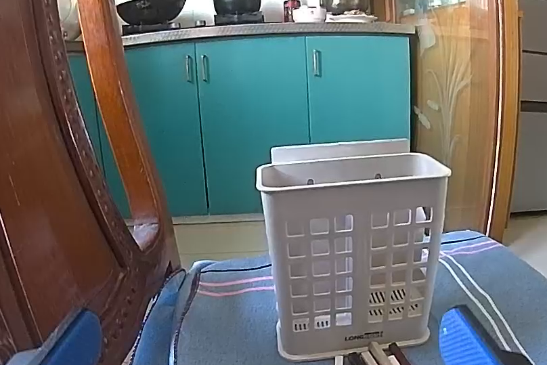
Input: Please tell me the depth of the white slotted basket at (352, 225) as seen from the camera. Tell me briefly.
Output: The white slotted basket at (352, 225) sits 0.308 m from the camera.
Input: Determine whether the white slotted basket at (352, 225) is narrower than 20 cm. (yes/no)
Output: Yes
